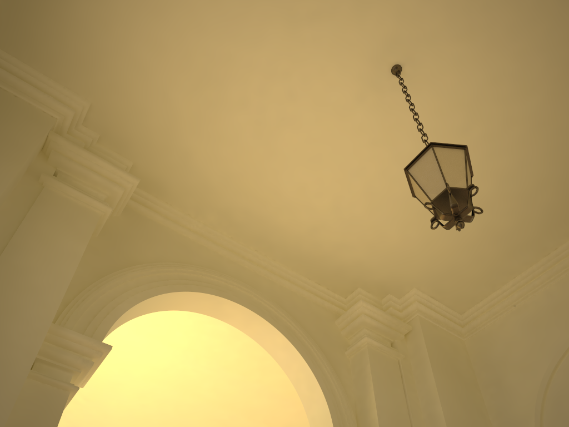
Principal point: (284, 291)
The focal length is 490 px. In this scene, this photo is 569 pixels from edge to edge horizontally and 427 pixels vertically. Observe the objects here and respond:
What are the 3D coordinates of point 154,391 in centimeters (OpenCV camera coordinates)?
(-240, 186, 901)

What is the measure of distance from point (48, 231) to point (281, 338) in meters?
2.83

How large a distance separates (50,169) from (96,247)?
0.87m

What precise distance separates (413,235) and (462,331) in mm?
1932

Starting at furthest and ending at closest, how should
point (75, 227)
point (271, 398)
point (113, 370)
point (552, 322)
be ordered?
point (271, 398), point (113, 370), point (552, 322), point (75, 227)

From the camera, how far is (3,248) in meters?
4.02

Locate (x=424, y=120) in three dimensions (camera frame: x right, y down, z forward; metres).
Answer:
(1.49, -1.82, 5.18)

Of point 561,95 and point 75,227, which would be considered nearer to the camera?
point 75,227

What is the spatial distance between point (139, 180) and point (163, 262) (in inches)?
35.9

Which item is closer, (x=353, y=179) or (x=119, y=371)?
(x=353, y=179)

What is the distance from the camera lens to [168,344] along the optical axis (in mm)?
8033

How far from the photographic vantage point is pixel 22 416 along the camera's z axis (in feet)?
11.7

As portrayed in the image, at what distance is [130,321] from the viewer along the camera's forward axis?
762cm

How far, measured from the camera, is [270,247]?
6.42 metres

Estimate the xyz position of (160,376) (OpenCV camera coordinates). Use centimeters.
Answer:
(-221, 152, 867)

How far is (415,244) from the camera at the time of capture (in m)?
6.38

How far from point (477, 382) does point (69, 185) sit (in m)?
5.72

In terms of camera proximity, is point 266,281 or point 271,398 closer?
point 266,281

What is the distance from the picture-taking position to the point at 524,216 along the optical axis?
6.05 metres

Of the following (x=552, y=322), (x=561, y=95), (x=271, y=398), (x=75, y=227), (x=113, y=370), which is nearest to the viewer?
(x=75, y=227)

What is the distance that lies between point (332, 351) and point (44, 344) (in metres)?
3.60

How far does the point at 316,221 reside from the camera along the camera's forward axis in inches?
241

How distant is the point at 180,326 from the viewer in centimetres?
770
